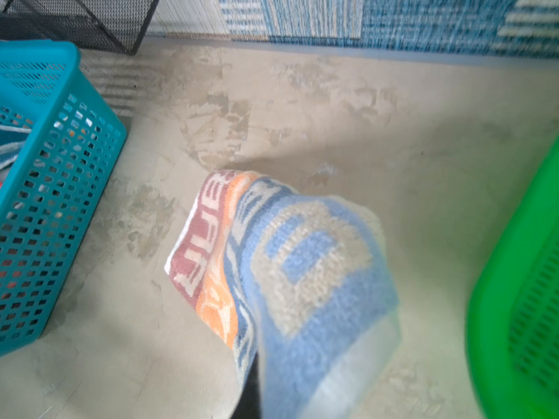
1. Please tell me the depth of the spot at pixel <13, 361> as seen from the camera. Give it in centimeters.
29.4 cm.
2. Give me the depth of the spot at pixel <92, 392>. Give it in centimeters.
25.7 cm.
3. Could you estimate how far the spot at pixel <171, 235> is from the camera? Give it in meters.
0.282 m.
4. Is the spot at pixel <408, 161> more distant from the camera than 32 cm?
No.
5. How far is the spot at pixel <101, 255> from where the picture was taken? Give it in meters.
0.302 m.
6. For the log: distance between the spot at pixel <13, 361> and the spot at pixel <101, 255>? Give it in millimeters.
158 mm.
